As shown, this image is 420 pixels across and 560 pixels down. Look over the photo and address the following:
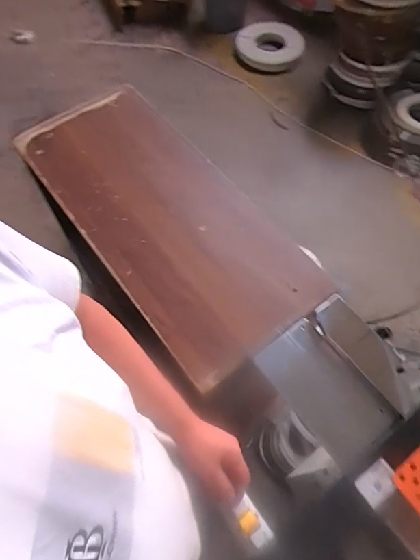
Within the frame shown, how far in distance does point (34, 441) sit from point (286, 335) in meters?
0.60

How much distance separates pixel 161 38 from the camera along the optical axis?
100.12 inches

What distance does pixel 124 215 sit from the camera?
0.92 m

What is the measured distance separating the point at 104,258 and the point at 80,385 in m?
0.56

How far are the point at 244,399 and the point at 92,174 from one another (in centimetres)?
97.3

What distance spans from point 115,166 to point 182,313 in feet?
1.40

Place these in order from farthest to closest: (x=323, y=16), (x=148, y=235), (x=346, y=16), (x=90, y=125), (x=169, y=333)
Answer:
(x=323, y=16) > (x=346, y=16) > (x=90, y=125) > (x=148, y=235) > (x=169, y=333)

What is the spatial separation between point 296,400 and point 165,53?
8.002 ft

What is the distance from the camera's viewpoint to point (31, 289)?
0.34 metres

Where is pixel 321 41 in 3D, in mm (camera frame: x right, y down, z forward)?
(627, -1337, 2295)

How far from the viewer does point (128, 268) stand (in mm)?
862

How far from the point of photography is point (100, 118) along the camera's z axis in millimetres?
1066

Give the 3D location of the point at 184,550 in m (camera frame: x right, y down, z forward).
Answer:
(-0.026, 0.274, 0.414)

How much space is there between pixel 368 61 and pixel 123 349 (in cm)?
214.5

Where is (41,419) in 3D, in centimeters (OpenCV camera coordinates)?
(-11.4, 9.4, 27.8)

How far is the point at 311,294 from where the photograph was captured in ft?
2.65

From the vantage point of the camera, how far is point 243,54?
8.207 feet

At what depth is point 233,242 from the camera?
0.88 metres

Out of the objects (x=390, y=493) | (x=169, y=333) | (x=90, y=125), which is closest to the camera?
(x=390, y=493)

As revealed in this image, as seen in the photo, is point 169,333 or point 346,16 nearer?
point 169,333

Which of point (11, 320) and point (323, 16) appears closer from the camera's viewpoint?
point (11, 320)

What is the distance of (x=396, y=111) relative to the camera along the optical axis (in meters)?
2.07

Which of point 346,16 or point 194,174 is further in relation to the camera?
point 346,16
